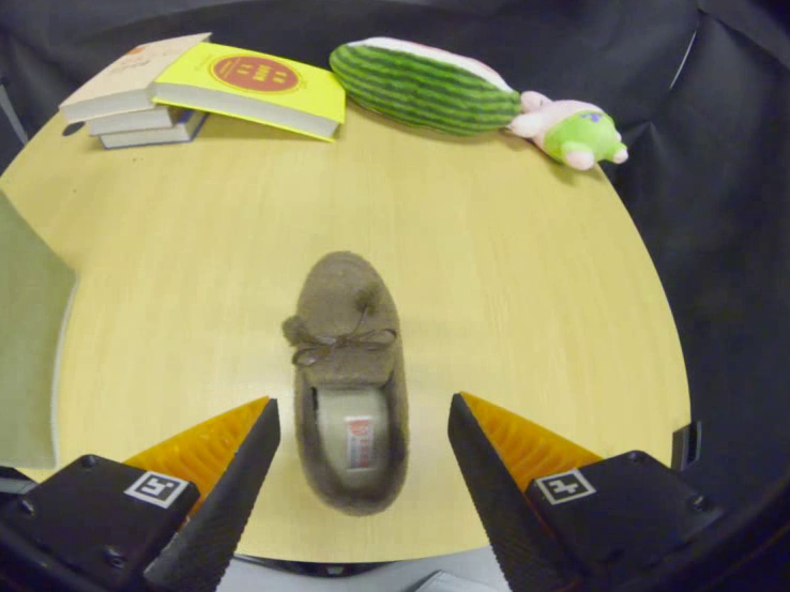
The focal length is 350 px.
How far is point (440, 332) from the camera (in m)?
0.33
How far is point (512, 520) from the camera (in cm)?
6.9
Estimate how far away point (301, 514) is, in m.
0.23
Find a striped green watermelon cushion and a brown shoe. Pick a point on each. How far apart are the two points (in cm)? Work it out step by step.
Striped green watermelon cushion: pixel (422, 85), depth ≈ 40.4 cm
Brown shoe: pixel (349, 379), depth ≈ 21.0 cm
Offset in the image plane ≈ 37.8 cm
Depth offset = 40.4 - 21.0 = 19.4 cm
Straight-line distance = √(offset in the image plane² + depth offset²) = √(37.8² + 19.4²) = 42.5 cm
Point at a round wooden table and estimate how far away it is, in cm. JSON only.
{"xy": [522, 283], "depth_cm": 36.1}
